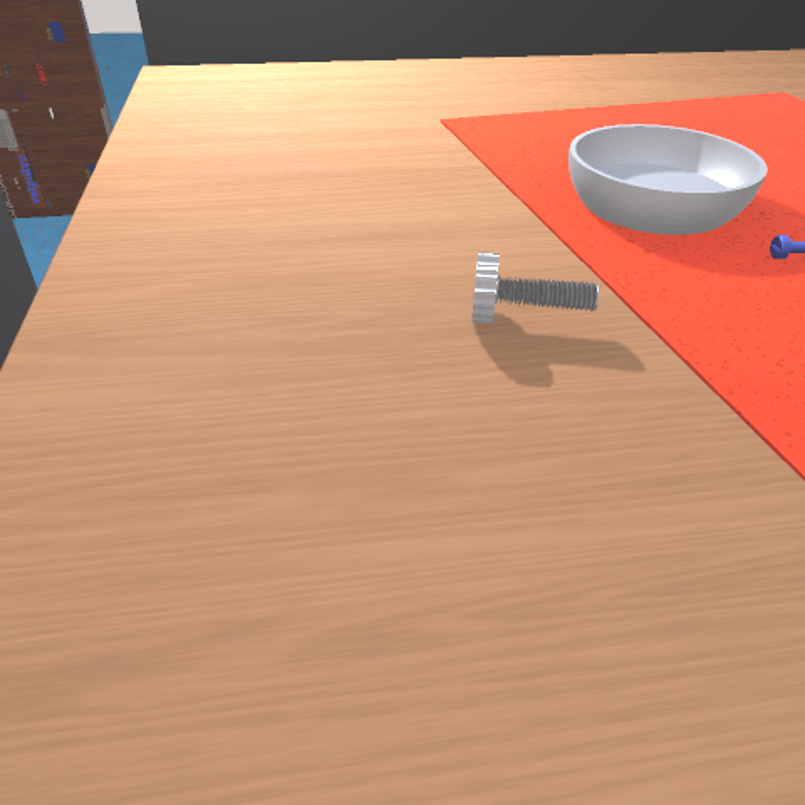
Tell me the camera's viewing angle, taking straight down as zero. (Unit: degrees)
51°
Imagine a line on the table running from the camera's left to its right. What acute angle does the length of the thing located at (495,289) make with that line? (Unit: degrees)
8°
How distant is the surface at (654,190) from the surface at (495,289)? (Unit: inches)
5in
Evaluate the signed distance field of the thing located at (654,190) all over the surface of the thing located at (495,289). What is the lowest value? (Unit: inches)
3in
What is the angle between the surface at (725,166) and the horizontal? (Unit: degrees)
71°
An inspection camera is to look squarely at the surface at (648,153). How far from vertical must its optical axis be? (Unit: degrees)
67°
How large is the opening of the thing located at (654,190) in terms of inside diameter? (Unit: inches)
4in
